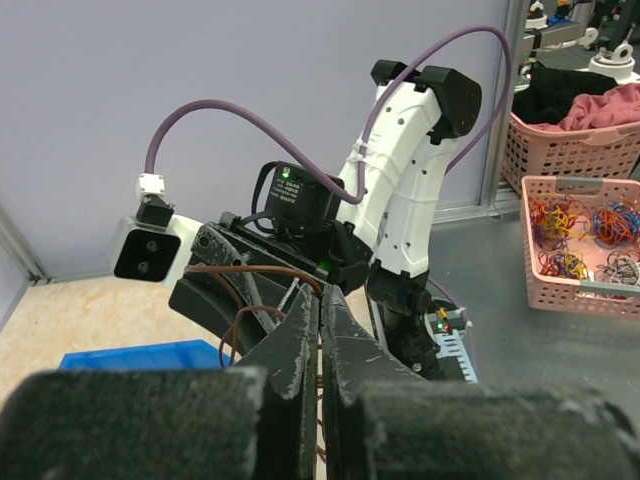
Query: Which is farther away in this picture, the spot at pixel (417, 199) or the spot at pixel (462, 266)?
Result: That would be the spot at pixel (462, 266).
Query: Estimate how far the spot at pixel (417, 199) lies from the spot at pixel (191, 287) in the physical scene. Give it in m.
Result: My estimate is 0.348 meters.
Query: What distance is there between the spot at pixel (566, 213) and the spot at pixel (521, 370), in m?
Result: I get 0.342 meters.
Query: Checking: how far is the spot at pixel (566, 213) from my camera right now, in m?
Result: It's about 0.810 meters away.
